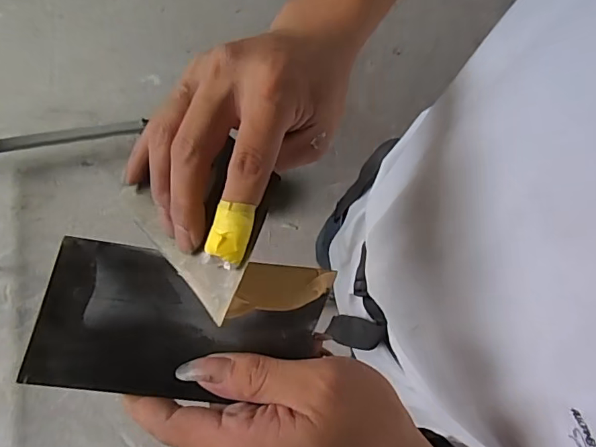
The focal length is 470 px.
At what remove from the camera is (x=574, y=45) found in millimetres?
228

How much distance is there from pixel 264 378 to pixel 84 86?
1.606 metres

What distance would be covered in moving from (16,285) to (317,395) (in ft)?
4.697

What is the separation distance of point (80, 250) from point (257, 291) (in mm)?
96

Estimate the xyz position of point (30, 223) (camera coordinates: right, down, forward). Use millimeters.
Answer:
(-795, 1, 1397)

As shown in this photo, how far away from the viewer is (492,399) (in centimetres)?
30.5

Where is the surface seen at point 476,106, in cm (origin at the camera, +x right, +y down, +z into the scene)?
(11.0, -7.2, 29.1)

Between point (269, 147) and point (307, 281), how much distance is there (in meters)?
0.079

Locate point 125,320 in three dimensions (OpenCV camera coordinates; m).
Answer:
(-0.088, 0.049, 0.239)

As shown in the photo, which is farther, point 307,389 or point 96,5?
point 96,5

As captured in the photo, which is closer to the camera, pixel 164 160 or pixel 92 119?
pixel 164 160

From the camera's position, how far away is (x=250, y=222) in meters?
0.220

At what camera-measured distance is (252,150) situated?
21.9cm

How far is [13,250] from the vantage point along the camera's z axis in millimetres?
1366

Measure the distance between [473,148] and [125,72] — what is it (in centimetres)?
158.5

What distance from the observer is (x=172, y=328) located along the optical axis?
9.53 inches

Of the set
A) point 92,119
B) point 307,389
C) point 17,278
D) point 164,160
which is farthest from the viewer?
point 92,119

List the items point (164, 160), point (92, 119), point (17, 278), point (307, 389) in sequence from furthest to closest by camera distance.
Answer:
point (92, 119), point (17, 278), point (164, 160), point (307, 389)

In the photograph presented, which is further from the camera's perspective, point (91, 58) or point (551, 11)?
point (91, 58)

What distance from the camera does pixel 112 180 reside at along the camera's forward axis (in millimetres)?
1473

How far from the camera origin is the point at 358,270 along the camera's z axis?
0.464 metres

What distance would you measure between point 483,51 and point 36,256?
141.8 cm

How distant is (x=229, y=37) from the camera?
1791 millimetres
